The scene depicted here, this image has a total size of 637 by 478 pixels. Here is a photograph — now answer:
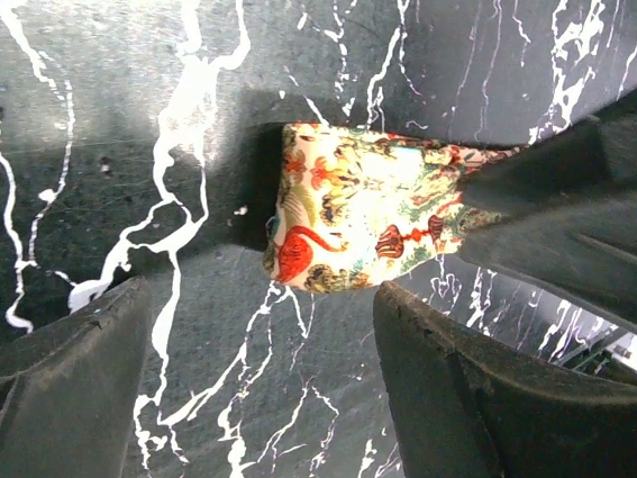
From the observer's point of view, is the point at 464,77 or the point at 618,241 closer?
the point at 618,241

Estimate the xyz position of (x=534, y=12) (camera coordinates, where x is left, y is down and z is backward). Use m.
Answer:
(-0.093, -0.098, -0.218)

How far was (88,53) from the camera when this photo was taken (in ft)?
0.359

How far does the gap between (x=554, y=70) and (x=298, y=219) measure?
17.9cm

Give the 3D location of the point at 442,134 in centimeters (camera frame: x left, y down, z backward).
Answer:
(-5.2, -4.5, -21.2)

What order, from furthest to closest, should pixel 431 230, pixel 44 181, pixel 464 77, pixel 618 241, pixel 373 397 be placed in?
pixel 373 397 → pixel 464 77 → pixel 431 230 → pixel 618 241 → pixel 44 181

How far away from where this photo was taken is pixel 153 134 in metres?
0.128

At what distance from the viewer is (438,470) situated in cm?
9.7

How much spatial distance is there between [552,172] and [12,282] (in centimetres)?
19.1

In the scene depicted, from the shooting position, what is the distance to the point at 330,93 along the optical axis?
0.535ft

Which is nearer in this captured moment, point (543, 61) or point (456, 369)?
point (456, 369)

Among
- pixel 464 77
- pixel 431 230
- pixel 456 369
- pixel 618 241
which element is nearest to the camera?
pixel 456 369

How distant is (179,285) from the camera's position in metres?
0.155

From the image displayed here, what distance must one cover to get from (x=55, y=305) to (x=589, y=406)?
0.419ft

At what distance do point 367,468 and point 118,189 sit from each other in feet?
0.832

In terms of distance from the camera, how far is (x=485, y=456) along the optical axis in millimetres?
77

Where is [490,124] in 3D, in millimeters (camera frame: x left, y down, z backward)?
(-79, -53, -233)

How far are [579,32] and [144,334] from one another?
0.810 ft

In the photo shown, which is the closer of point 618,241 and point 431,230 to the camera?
point 618,241

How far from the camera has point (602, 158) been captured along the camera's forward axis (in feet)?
0.621

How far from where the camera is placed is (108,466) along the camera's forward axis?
10.5 cm

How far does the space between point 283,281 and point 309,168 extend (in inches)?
1.39

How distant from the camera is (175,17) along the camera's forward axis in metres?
0.119
